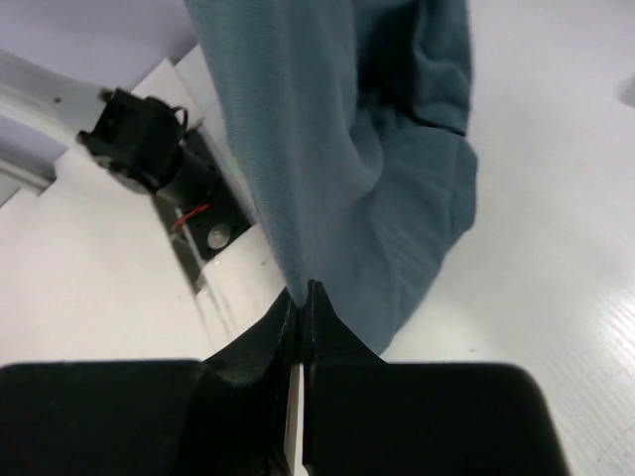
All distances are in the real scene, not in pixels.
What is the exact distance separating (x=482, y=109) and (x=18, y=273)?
0.709 metres

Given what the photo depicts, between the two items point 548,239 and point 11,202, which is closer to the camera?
point 548,239

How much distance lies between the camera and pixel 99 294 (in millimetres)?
523

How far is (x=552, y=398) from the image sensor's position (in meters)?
0.267

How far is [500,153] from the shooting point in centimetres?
34.0

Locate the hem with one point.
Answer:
[326,149]

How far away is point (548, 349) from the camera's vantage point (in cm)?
27.7

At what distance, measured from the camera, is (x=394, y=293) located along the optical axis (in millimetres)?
303

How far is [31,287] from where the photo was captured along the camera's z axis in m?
0.594

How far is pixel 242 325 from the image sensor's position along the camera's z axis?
39.9 centimetres

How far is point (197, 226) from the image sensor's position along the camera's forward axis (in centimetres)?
47.0

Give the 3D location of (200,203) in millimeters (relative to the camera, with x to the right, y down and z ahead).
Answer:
(-142, -44, 469)

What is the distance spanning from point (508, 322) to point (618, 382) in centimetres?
7.4

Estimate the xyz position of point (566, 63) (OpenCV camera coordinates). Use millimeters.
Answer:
(218, -156, 342)

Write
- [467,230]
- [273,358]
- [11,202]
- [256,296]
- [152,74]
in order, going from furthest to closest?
[11,202]
[152,74]
[256,296]
[467,230]
[273,358]

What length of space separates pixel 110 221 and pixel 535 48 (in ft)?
1.851

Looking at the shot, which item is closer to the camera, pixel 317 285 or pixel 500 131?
pixel 317 285

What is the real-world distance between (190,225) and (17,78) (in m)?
0.211
